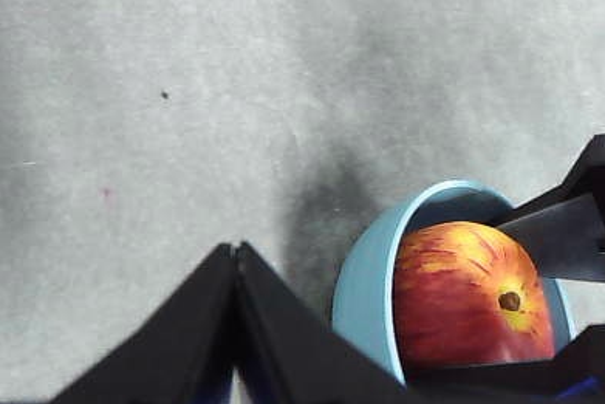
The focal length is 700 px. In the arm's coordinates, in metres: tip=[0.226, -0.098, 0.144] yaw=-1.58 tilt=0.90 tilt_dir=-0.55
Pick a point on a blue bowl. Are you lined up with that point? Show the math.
Blue bowl: at (364, 291)
Where the gripper would land if lowered straight down: (11, 345)
Gap right in the image ≈ 0.116 m
Gap up in the image ≈ 0.020 m
Image right, in the arm's axes = (cos(yaw), sin(yaw)) = (cos(-1.58), sin(-1.58)) = (-0.009, -1.000)
Image up, in the arm's axes = (-sin(yaw), cos(yaw)) = (1.000, -0.009)
Move = gap right * image right + gap up * image up = 0.116 * (-0.009, -1.000) + 0.020 * (1.000, -0.009) = (0.019, -0.116) m
New position = tip + move = (0.226, -0.098) + (0.019, -0.116) = (0.245, -0.214) m
Length of the move = sqrt(0.019^2 + (-0.116)^2) = 0.118 m
Lined up (within 0.02 m)? 0.118 >= 0.02, so no
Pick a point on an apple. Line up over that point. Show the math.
Apple: at (471, 307)
Where the gripper would land if lowered straight down: (11, 345)
Gap right in the image ≈ 0.149 m
Gap up in the image ≈ 0.014 m
Image right, in the arm's axes = (cos(yaw), sin(yaw)) = (cos(-1.58), sin(-1.58)) = (-0.009, -1.000)
Image up, in the arm's axes = (-sin(yaw), cos(yaw)) = (1.000, -0.009)
Move = gap right * image right + gap up * image up = 0.149 * (-0.009, -1.000) + 0.014 * (1.000, -0.009) = (0.013, -0.149) m
New position = tip + move = (0.226, -0.098) + (0.013, -0.149) = (0.239, -0.247) m
Length of the move = sqrt(0.013^2 + (-0.149)^2) = 0.150 m
Lined up before the move (within 0.02 m)? 0.150 >= 0.02, so no
